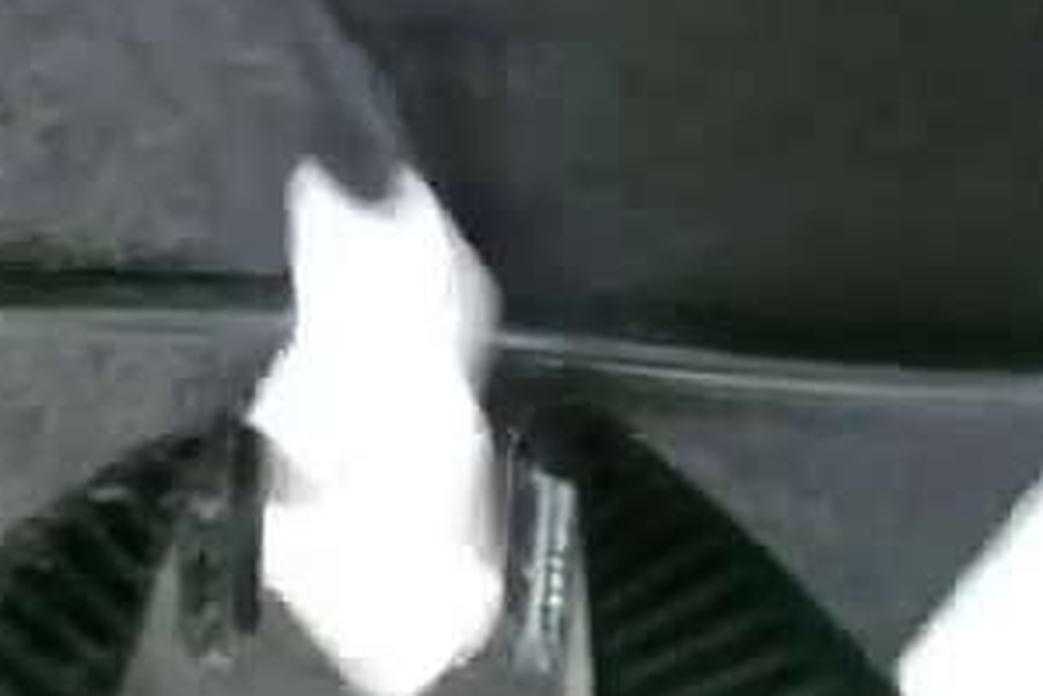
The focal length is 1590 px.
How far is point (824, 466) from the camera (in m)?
0.133
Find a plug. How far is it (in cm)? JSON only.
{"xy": [386, 375], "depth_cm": 11.6}
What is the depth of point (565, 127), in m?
0.108
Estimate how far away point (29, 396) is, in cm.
13.1
